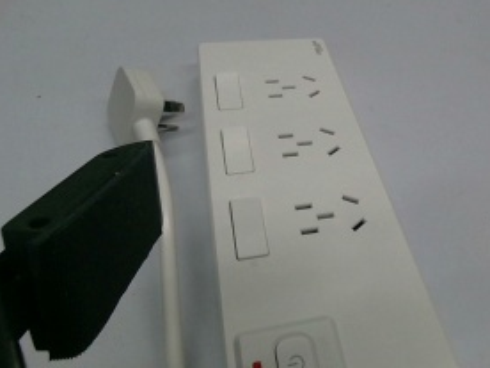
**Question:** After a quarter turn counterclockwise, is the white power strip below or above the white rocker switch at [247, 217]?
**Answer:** above

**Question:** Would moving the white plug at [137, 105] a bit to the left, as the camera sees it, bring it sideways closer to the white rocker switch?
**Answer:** no

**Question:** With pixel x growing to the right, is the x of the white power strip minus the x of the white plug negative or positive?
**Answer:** positive

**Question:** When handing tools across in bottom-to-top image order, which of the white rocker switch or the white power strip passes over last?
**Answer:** the white rocker switch

